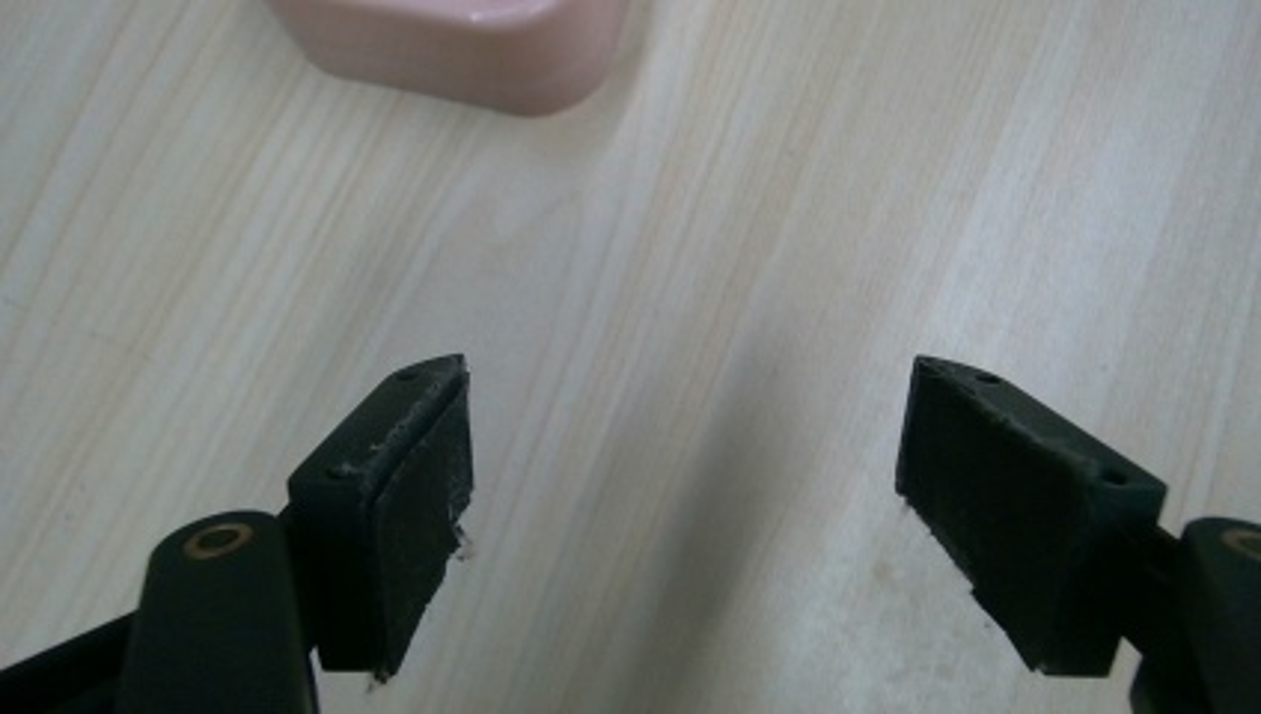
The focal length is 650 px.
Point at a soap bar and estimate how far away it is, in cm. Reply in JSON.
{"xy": [510, 55], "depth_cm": 13.8}
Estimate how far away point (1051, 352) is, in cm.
14.5
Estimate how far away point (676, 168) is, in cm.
15.7
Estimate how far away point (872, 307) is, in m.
0.149
